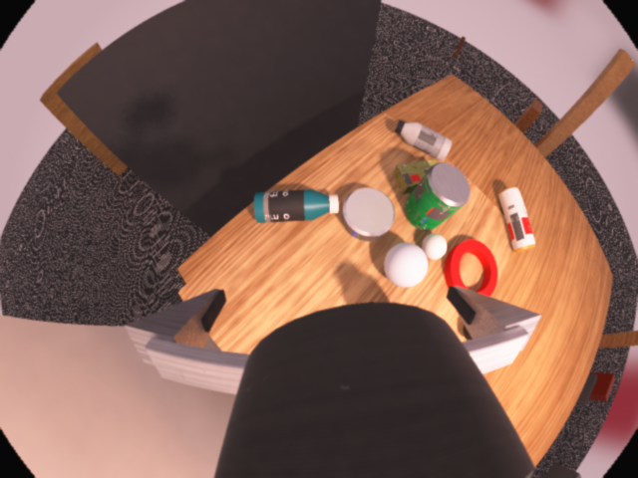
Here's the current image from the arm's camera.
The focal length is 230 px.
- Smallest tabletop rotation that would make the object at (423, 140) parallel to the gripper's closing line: 28 degrees
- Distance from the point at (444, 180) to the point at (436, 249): 4.2in
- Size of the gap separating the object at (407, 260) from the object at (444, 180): 1.8in
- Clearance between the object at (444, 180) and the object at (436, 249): 0.5in
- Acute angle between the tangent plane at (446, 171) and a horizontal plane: 0 degrees
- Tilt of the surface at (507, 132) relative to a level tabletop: 0 degrees
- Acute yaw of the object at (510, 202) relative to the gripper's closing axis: 87 degrees
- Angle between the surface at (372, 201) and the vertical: 90 degrees
